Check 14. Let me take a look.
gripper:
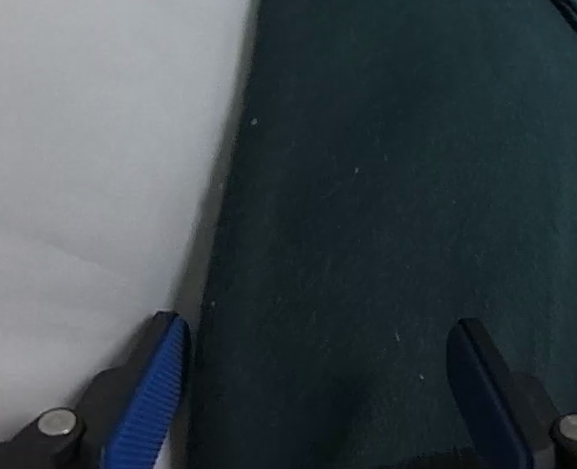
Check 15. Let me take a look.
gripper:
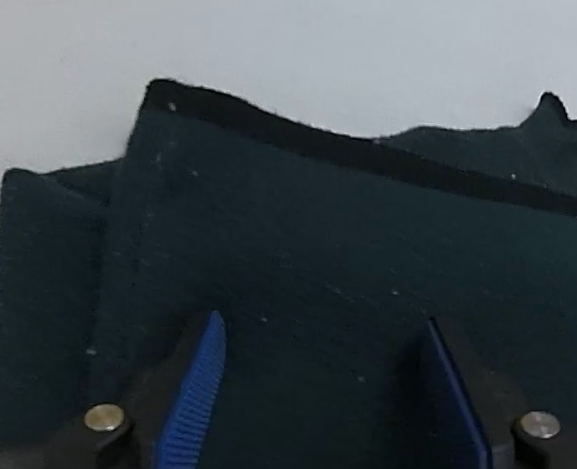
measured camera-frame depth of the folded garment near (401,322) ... 122 millimetres.
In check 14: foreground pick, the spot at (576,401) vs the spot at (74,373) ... The spot at (74,373).
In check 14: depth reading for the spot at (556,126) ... 267 millimetres.
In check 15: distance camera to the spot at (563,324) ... 133 millimetres.
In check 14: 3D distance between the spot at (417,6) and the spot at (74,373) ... 181 millimetres.
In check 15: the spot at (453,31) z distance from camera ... 259 millimetres.
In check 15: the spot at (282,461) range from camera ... 99 millimetres.
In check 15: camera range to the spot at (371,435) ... 105 millimetres.
